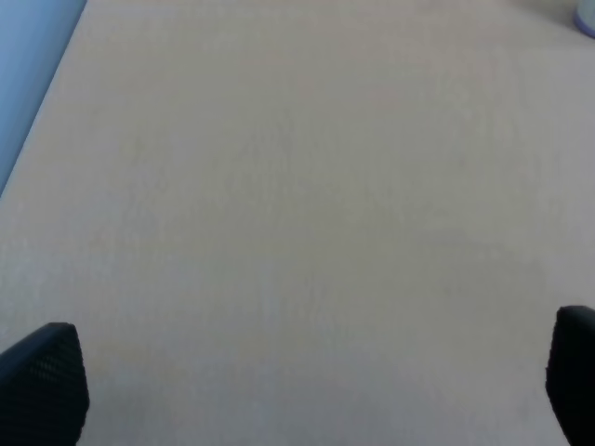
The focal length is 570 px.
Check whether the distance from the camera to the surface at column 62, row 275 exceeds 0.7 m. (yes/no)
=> no
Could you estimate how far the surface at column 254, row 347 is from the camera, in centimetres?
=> It's roughly 37.4 cm from the lens.
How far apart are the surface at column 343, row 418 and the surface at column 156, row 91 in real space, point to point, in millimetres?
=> Around 321 mm, point to point.
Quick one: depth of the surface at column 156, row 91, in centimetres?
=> Estimated at 50.3 cm.
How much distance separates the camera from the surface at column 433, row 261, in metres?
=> About 0.407 m.
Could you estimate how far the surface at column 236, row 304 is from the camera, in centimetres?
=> Roughly 39.1 cm.
